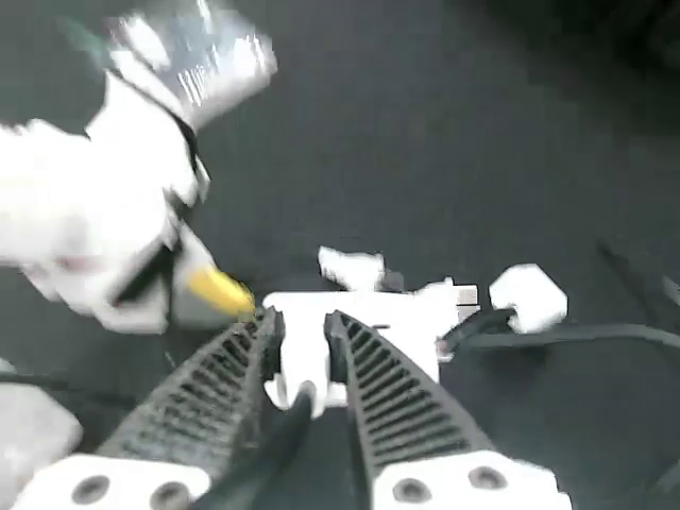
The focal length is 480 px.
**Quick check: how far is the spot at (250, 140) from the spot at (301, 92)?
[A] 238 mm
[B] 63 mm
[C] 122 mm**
[B]

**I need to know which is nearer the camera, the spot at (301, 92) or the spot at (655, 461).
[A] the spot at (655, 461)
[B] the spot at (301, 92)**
[A]

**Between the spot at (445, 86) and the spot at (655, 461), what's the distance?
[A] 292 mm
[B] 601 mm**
[A]

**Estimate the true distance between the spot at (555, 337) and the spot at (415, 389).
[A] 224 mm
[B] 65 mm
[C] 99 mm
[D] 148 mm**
[A]

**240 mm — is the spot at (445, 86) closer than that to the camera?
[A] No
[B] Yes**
[A]

